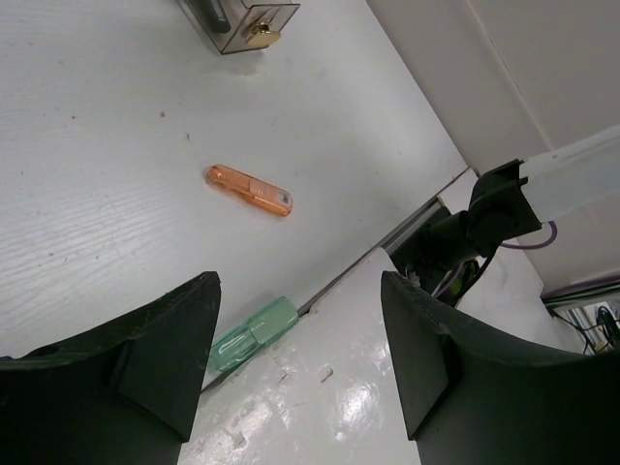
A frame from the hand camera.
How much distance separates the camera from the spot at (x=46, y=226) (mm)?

About 235 mm

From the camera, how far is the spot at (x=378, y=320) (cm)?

About 39.7 cm

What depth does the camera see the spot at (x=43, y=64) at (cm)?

About 27.3 cm

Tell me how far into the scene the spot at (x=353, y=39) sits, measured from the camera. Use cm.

About 62.7 cm

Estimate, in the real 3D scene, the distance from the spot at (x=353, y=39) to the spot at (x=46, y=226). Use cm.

About 56.0 cm

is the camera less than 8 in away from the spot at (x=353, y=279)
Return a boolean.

False

